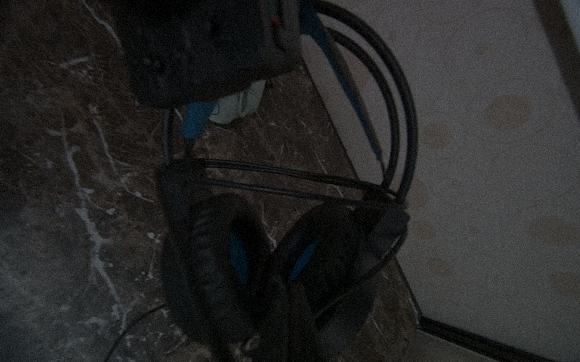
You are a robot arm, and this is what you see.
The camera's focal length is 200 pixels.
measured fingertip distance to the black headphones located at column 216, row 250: 5.5 centimetres
